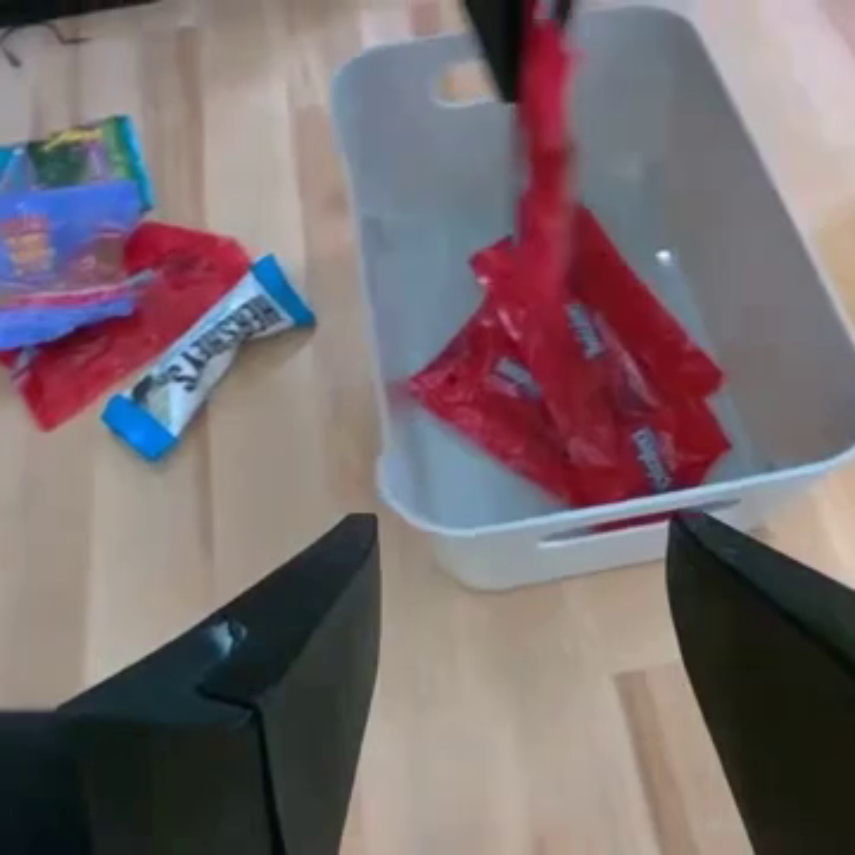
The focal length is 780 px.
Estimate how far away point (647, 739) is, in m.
0.244
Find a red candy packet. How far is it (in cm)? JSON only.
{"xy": [65, 371], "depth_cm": 31.7}
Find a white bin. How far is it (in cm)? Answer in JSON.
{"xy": [678, 191], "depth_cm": 31.9}
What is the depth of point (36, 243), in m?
0.341
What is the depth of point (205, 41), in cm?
42.1
